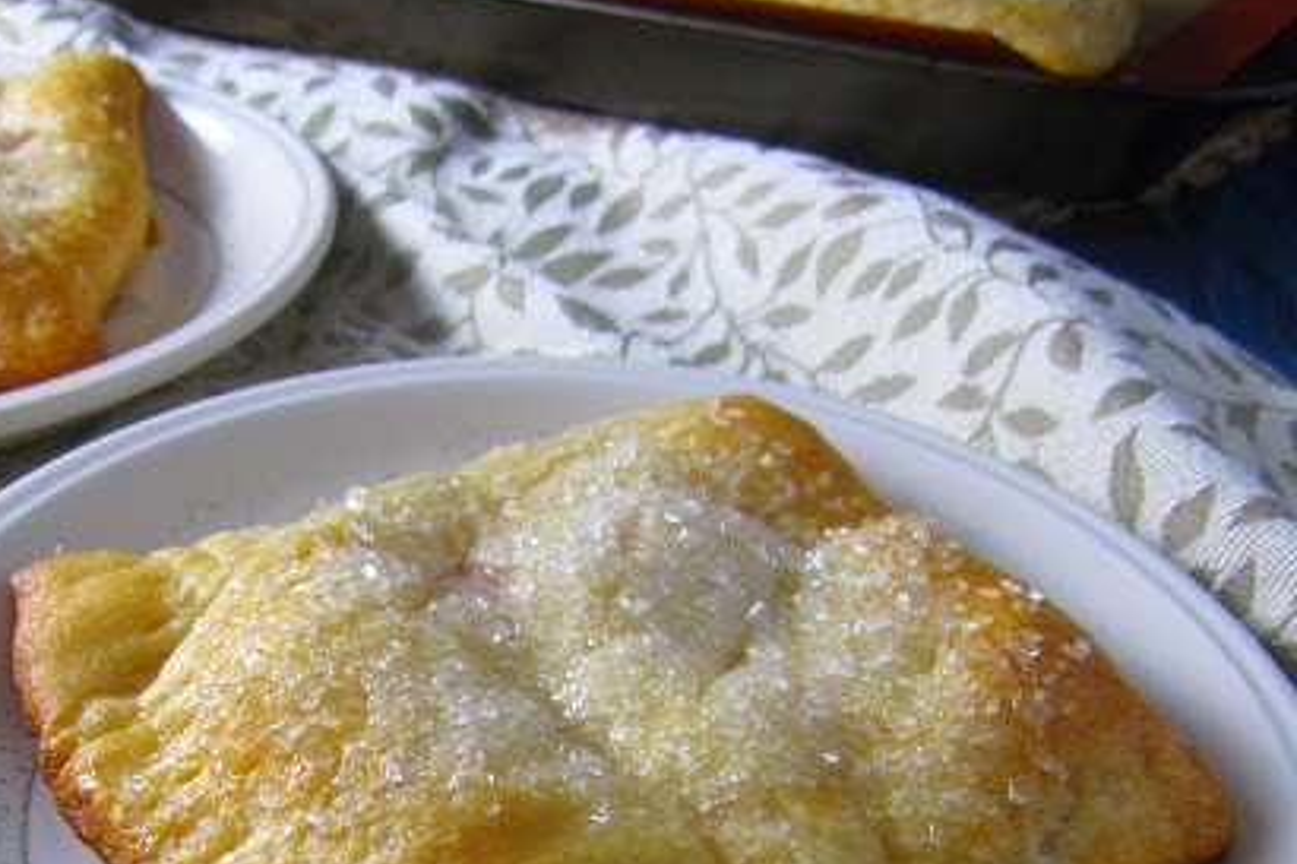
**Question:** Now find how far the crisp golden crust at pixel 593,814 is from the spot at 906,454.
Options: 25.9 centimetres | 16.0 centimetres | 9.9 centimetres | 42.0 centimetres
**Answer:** 9.9 centimetres

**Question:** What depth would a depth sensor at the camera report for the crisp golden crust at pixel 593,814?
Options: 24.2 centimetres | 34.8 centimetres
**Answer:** 24.2 centimetres

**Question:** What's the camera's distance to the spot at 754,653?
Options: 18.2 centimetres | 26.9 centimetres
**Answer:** 26.9 centimetres

